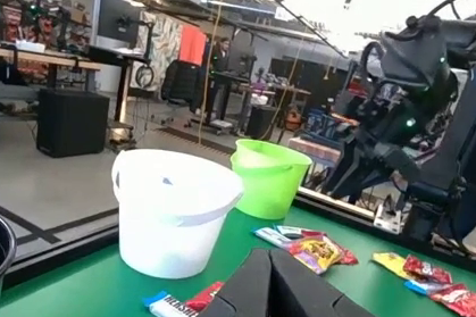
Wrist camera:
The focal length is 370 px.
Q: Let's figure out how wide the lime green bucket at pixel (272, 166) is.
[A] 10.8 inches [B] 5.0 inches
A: B
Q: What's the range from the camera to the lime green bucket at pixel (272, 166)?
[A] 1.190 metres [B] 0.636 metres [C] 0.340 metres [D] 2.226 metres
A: B
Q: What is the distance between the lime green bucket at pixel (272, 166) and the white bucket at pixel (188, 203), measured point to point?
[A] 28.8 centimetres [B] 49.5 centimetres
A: A
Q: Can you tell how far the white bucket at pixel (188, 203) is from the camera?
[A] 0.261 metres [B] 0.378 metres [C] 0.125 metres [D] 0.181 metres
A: B
